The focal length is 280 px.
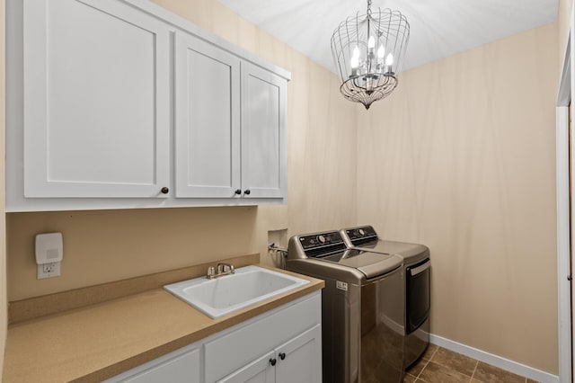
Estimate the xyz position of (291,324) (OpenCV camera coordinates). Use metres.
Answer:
(0.02, 0.67, 1.43)

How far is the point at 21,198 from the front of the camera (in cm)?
92

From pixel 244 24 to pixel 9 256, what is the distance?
1.89m

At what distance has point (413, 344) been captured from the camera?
2.23 metres

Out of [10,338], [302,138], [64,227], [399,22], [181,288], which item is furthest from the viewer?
[302,138]

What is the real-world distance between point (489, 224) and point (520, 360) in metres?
1.03

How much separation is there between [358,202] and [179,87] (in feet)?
7.30

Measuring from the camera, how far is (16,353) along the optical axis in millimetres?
918

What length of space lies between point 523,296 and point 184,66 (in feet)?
9.01

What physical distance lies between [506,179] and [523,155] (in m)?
0.20

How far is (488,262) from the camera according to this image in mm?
2273

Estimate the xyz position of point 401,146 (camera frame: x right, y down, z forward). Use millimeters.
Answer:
(1104, -432, 2760)

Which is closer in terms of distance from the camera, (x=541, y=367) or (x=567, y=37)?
(x=567, y=37)

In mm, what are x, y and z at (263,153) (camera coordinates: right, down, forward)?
(-145, -233, 1733)

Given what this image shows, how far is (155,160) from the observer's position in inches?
49.2

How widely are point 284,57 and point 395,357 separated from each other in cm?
238

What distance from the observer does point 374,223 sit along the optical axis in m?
2.92

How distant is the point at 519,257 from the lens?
84.0 inches

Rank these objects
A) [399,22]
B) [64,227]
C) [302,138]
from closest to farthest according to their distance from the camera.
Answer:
[64,227] < [399,22] < [302,138]

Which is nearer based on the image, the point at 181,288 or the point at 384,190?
the point at 181,288

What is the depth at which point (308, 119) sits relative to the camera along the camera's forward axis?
2523 mm

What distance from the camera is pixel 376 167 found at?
292 cm

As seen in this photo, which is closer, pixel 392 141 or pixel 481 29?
pixel 481 29
